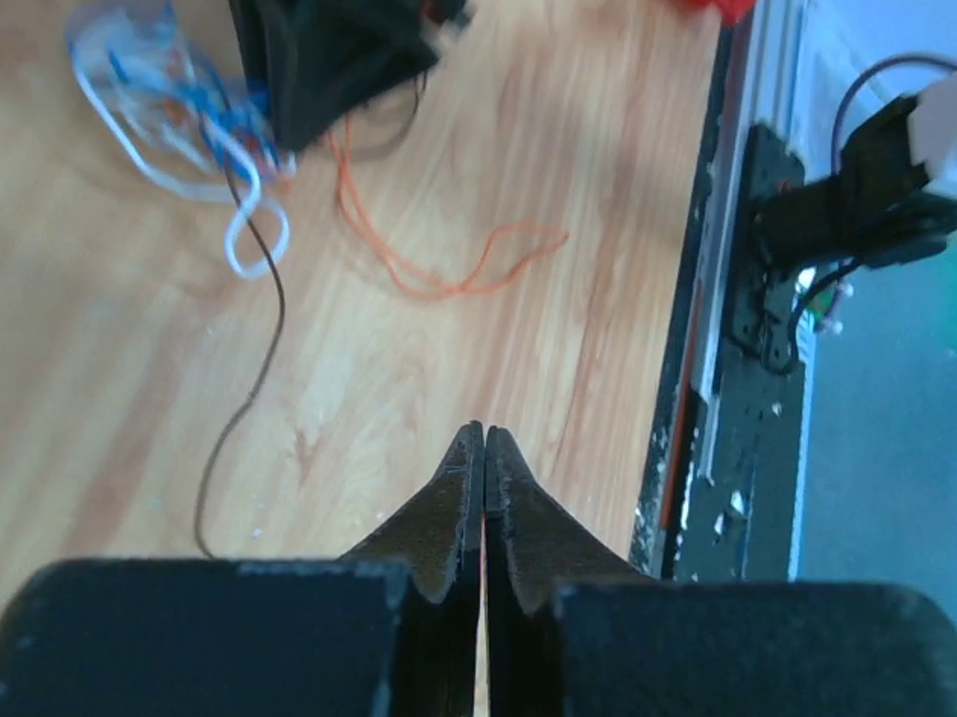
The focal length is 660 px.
- How far to the left or right of where the gripper is pointing is the knot @ [175, 101]? A rough figure will do.
- left by 5 inches
